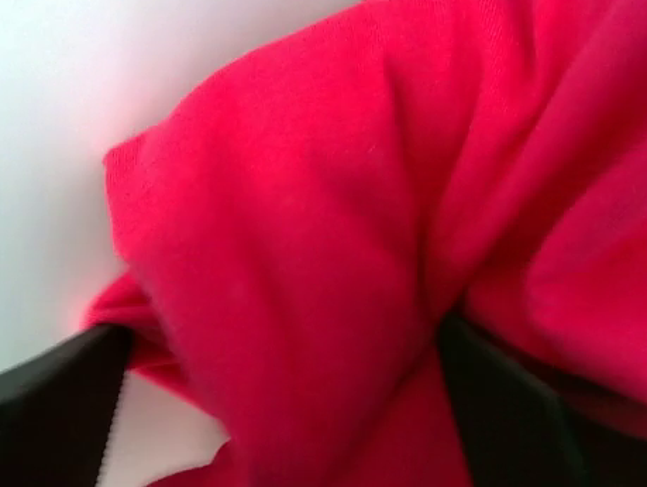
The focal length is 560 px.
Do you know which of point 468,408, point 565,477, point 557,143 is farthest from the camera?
point 468,408

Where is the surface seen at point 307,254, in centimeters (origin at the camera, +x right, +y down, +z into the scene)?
(-0.3, 0.2, 11.7)

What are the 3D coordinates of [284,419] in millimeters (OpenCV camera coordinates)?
(-8, 38, 117)

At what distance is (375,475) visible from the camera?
0.121m

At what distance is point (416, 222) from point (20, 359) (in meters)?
0.109

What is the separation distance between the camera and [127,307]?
0.130m

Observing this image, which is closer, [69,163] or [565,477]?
[565,477]

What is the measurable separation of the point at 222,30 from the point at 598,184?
0.324ft

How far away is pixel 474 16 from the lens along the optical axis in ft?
0.386

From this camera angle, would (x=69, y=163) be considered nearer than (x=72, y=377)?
No

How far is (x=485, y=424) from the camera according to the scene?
0.119 m

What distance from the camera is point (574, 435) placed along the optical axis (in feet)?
0.275

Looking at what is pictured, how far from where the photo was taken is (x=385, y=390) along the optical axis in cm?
12.4

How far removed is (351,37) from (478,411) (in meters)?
0.087

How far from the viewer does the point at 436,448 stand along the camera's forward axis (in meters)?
0.125

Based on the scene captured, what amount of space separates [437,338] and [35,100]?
11.2cm

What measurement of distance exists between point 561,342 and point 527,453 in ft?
0.069

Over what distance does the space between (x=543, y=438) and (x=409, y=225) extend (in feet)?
0.166

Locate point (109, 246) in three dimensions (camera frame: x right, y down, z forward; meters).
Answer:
(-0.057, 0.001, 0.145)

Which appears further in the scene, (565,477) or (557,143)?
(557,143)

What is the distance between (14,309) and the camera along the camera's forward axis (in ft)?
0.455

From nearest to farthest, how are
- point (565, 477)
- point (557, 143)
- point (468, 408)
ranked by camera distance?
point (565, 477), point (557, 143), point (468, 408)

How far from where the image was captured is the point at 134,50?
0.136m
